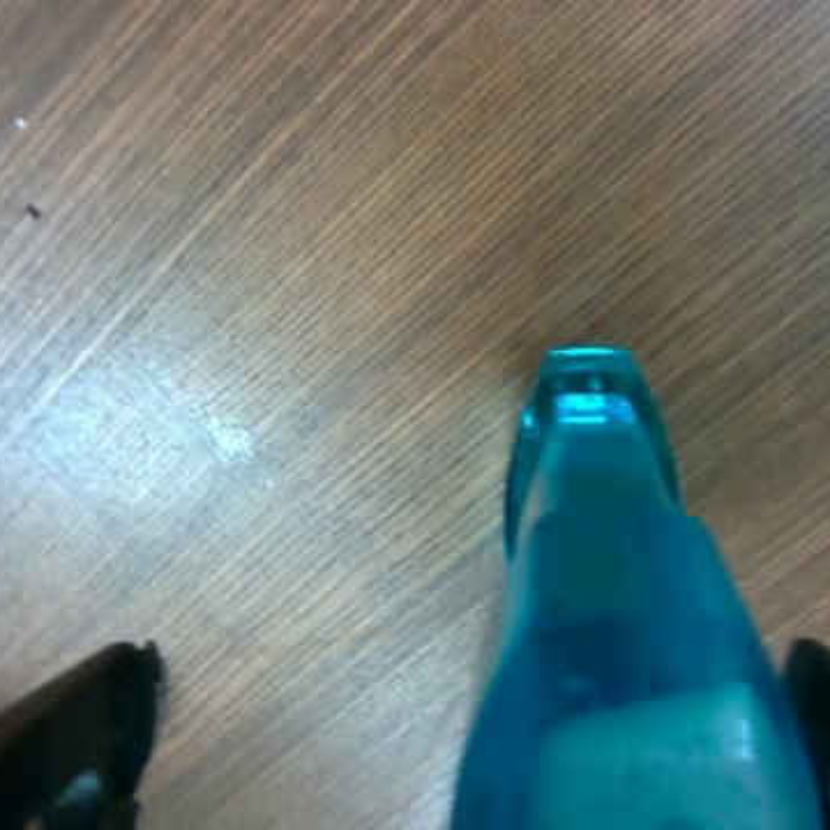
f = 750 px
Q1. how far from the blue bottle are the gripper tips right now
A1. about 1.1 inches

